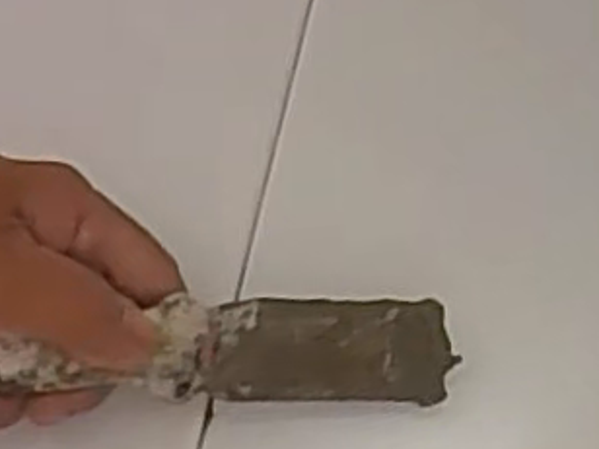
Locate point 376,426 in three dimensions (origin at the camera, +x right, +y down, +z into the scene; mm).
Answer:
(26, 69, 423)

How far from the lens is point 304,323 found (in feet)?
1.327

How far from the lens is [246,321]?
0.403m

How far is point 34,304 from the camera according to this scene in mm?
363

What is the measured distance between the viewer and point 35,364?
15.13 inches

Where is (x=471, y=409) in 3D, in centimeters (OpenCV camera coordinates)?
(5.9, 6.3, 42.7)

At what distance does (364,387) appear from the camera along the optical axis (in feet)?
1.337

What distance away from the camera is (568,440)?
437mm

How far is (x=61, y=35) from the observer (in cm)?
63.0

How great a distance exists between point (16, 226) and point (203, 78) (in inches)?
11.05

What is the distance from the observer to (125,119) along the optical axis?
2.150 feet

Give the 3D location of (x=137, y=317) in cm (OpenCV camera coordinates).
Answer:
(-5.1, 2.9, 38.3)

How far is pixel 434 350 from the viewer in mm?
406
